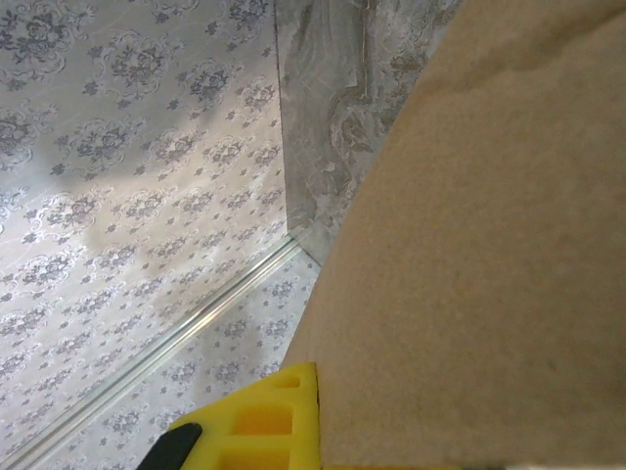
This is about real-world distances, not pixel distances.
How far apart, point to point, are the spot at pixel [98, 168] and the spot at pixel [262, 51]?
22.5 centimeters or so.
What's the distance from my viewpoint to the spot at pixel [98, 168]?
Maybe 39.3 centimeters.
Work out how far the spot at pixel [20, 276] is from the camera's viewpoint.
About 41.5 centimeters from the camera.
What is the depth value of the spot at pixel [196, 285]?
It's roughly 72.3 centimeters from the lens.
